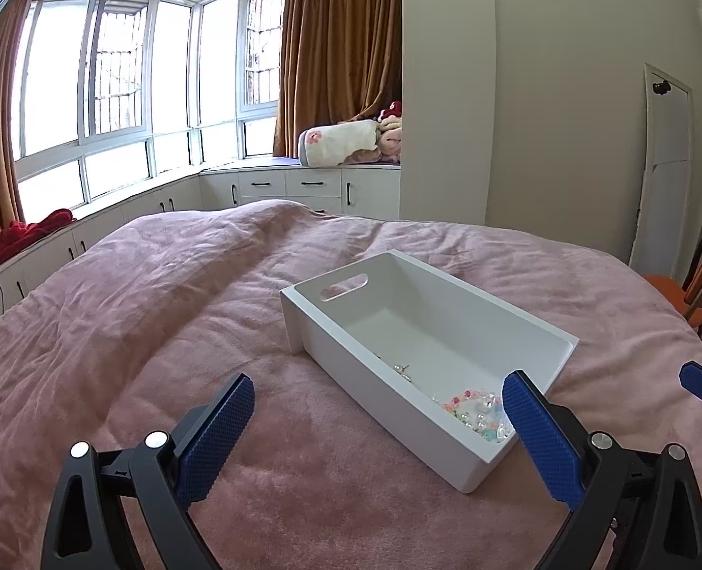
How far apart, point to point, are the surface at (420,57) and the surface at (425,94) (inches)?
~6.8 inches
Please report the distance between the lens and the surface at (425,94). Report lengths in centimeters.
~108.4 centimeters
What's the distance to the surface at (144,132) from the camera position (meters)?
~1.927 meters
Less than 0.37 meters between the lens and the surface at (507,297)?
nope
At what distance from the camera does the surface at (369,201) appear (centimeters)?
~170.1 centimeters
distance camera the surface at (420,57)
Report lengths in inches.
~39.6 inches
